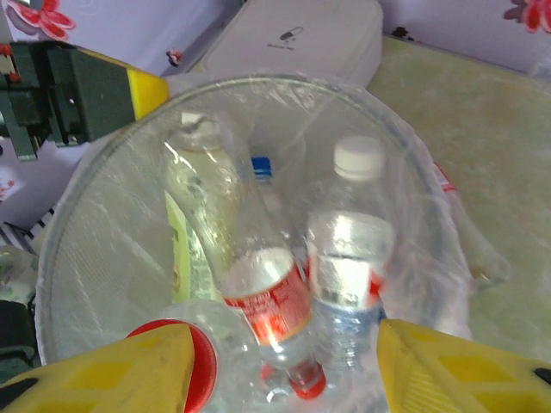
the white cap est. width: 30 mm.
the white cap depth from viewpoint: 196 mm.
